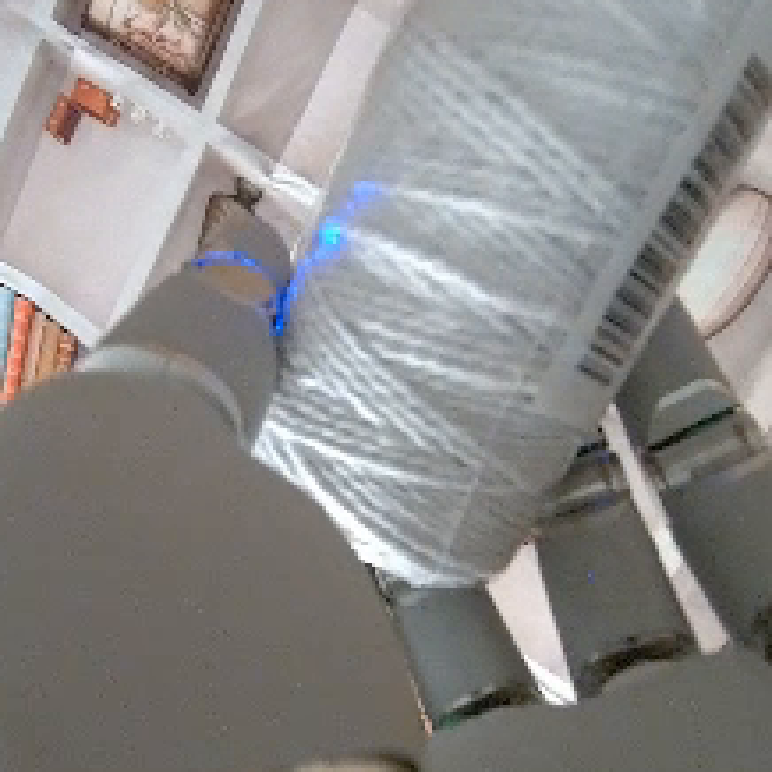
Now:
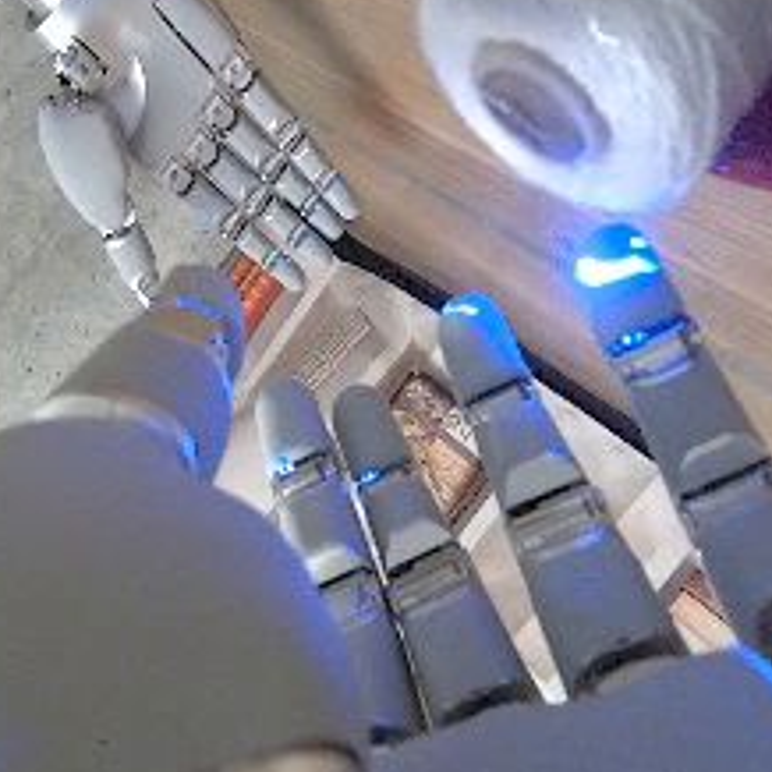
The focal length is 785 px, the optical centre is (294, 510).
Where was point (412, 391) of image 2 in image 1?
out of view
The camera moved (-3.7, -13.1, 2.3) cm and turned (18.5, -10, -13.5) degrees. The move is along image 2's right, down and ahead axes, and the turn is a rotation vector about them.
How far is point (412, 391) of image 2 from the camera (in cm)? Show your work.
Same point in image 1: out of view, so can't triangulate
Depth by eye ≈ 76.4 cm
